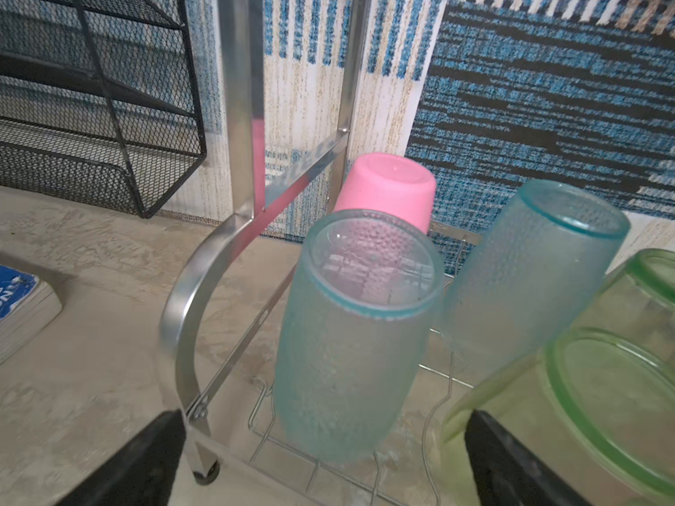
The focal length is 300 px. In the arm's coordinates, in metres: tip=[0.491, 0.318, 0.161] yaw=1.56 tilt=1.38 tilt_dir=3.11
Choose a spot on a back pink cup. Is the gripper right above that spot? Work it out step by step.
Back pink cup: at (390, 184)
Where the gripper would land: below the image
Gap right in the image ≈ 0.042 m
Gap up in the image ≈ 0.135 m
Image right, in the arm's axes = (cos(yaw), sin(yaw)) = (cos(1.56), sin(1.56)) = (0.011, 1.000)
Image up, in the arm's axes = (-sin(yaw), cos(yaw)) = (-1.000, 0.011)
Move = gap right × image right + gap up × image up = 0.042 × (0.011, 1.000) + 0.135 × (-1.000, 0.011) = (-0.135, 0.043) m
Goal = tip + move = (0.491, 0.318) + (-0.135, 0.043) = (0.356, 0.361) m
Length of the move = √((-0.135)² + 0.043²) = 0.142 m
Lined up (within 0.02 m)? 0.142 ≥ 0.02, so no
